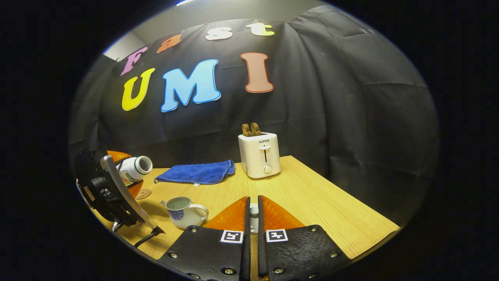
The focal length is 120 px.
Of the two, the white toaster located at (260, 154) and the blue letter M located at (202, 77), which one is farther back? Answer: It's the blue letter M.
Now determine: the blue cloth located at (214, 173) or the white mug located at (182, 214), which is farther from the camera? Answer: The blue cloth is further.
